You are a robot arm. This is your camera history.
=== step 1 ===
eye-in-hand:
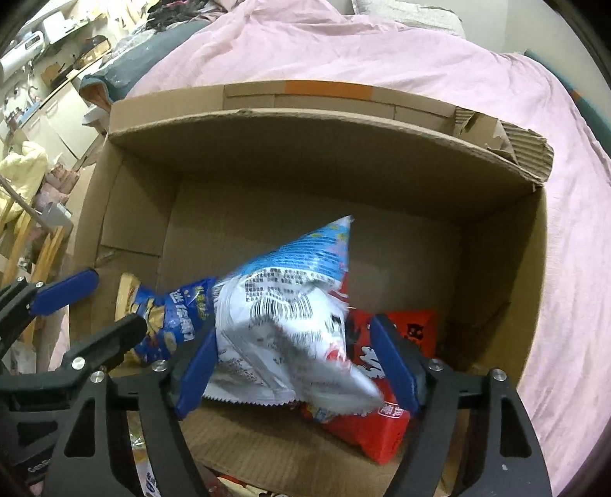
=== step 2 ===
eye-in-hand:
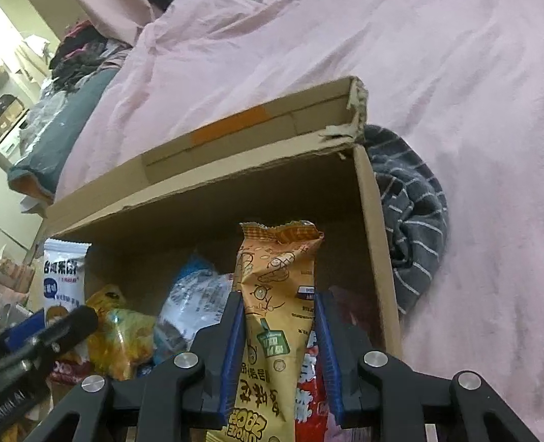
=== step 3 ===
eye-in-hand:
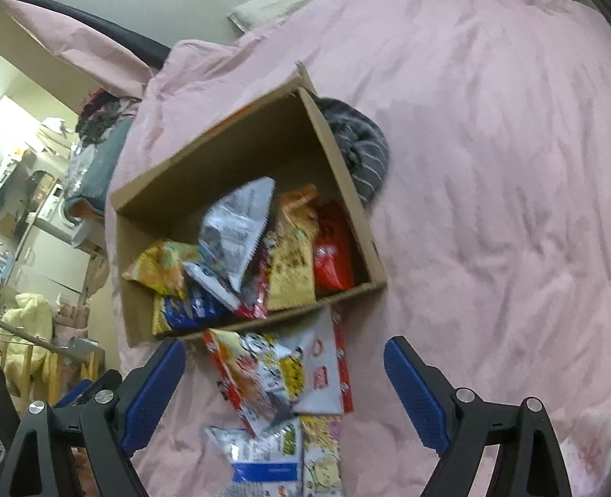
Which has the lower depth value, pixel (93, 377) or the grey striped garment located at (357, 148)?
grey striped garment located at (357, 148)
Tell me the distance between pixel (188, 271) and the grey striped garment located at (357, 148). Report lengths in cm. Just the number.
22.7
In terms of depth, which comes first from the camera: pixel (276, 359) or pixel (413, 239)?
pixel (276, 359)
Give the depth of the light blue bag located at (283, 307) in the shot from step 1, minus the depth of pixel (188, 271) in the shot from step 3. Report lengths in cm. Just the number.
-16.0
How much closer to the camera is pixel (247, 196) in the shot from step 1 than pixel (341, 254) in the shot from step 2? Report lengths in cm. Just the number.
3.2
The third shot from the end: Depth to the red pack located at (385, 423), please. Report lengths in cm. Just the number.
10.8
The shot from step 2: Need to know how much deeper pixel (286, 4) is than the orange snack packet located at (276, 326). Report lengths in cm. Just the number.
64.6
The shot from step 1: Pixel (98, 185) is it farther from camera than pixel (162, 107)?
No.
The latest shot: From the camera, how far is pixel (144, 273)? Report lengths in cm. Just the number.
28.7
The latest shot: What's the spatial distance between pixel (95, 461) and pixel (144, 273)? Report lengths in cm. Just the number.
29.1
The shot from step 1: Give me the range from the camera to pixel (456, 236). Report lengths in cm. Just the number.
16.6
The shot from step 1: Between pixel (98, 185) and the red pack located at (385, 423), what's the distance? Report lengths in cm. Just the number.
25.0
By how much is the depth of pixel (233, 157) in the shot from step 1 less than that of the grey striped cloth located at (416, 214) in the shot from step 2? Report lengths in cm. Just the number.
8.3
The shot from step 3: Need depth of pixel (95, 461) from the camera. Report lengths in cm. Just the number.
3.5
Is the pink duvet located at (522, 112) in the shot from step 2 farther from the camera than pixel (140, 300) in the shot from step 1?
Yes.
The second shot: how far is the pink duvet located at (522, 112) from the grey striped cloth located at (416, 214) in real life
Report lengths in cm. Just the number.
19.4
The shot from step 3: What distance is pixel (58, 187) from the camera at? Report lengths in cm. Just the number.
194.6
